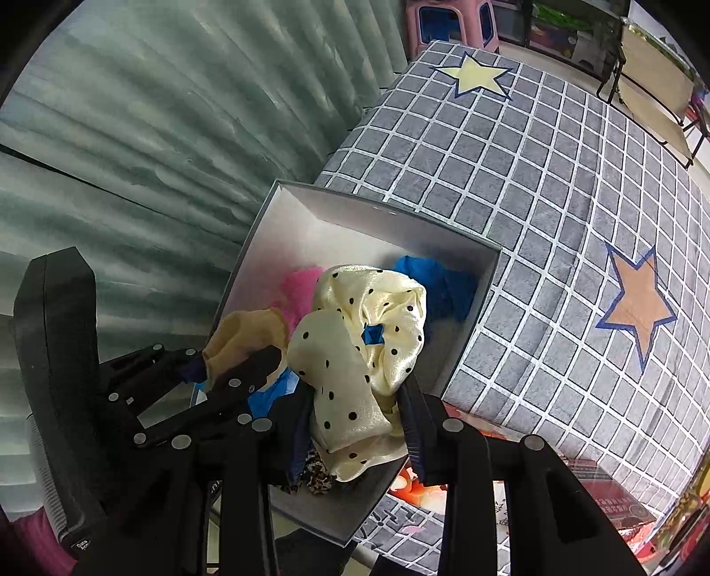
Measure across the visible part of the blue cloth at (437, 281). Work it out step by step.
Real size ≈ 6.1 cm
Opposite edges: (427, 259), (457, 321)
Size in the image = √((457 − 427)² + (321 − 259)²) = 69 px
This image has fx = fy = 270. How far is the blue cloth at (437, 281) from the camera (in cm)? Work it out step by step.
Distance = focal length × real size / size in the image = 270 × 6.1 / 69 = 23.9 cm
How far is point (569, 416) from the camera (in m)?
0.206
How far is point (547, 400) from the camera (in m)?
0.218
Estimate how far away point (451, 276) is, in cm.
23.3
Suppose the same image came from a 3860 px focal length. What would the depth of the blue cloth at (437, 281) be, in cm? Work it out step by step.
Distance = focal length × real size / size in the image = 3860 × 6.1 / 69 = 341.2 cm
